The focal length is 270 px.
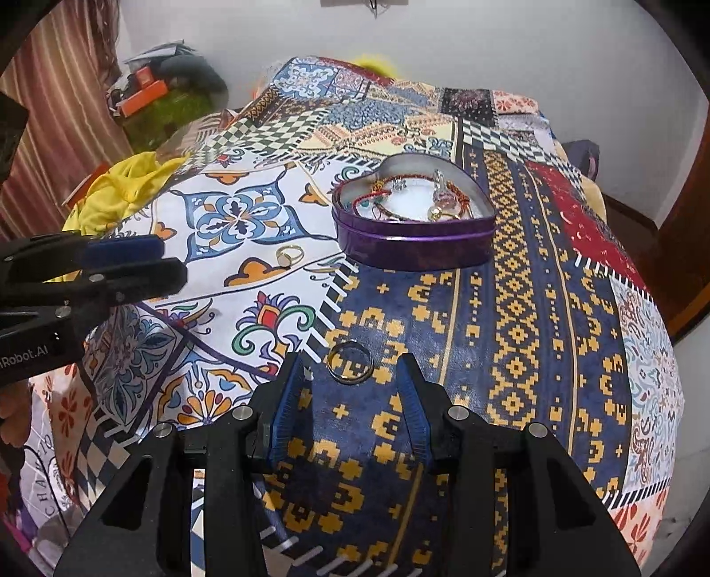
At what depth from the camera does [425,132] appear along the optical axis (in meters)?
0.257

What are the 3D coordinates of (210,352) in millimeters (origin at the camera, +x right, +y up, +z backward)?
(-74, -32, -133)

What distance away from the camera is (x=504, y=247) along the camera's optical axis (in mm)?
160

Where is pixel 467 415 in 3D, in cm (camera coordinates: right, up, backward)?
(3.8, -3.8, -7.4)

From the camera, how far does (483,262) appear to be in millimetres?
155

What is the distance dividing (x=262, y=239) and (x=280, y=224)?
0.020 meters

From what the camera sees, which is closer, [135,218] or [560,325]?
[560,325]

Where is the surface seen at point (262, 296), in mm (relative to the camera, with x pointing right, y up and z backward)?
(-50, -2, -160)

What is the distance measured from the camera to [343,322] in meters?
0.143

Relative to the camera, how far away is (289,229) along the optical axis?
19.6 centimetres

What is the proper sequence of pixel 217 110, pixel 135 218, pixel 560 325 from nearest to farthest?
pixel 560 325, pixel 135 218, pixel 217 110

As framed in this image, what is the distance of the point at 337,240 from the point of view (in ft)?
0.612

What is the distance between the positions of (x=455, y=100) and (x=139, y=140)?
169.7cm

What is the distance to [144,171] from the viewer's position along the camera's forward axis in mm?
502

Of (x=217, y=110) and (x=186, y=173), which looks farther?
(x=217, y=110)

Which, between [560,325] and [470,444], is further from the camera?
[560,325]

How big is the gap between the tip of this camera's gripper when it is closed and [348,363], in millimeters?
3

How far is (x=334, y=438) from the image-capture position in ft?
0.345

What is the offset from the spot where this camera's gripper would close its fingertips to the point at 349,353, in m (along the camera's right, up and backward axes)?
(0.001, 0.007, -0.003)

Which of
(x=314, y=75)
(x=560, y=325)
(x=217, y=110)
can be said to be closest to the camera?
(x=560, y=325)

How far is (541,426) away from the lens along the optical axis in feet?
0.203

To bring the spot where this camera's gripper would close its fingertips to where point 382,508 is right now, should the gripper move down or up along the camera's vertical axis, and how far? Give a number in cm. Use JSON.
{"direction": "down", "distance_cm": 4.9}

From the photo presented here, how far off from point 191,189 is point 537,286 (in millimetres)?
277

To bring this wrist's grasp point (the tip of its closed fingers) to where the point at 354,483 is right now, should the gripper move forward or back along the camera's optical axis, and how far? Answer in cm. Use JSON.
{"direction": "back", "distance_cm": 3.8}

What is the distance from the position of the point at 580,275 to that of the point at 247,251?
0.230m

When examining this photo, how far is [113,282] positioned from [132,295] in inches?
0.43

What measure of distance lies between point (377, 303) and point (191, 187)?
19.6cm
